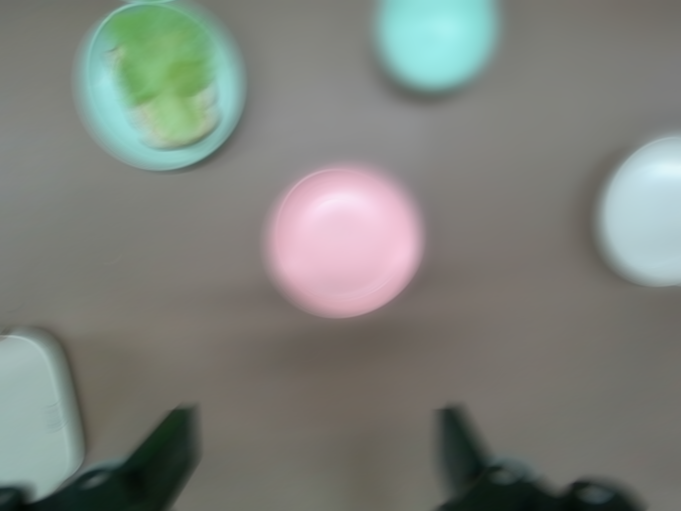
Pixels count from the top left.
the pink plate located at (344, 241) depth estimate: 55.9 centimeters
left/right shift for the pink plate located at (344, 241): 1.0 centimeters right
